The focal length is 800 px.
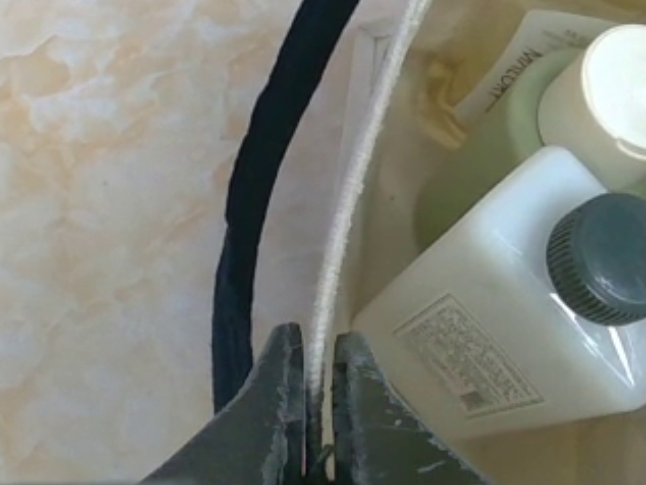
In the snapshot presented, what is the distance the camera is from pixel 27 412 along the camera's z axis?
1.114 feet

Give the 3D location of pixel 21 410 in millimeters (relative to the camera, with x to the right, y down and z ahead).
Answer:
(-130, 72, 339)

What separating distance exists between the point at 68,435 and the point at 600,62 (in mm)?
258

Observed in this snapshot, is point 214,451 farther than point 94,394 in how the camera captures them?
No

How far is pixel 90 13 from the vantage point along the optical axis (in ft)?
1.32

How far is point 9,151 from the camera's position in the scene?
37.2 centimetres

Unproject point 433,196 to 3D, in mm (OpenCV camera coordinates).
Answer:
(50, -21, 361)

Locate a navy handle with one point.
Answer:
(272,149)

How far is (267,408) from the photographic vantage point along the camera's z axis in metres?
0.10

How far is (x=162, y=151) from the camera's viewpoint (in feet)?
1.27

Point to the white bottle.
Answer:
[514,341]

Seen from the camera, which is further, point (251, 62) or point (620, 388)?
point (251, 62)

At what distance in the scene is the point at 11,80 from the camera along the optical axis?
38.3 cm

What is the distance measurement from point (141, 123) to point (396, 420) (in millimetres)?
317

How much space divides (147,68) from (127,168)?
0.180ft

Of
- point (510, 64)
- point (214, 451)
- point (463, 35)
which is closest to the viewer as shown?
point (214, 451)

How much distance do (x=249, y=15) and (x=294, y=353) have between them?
1.057ft

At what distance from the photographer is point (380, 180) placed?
396mm

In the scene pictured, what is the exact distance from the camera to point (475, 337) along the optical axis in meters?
0.25
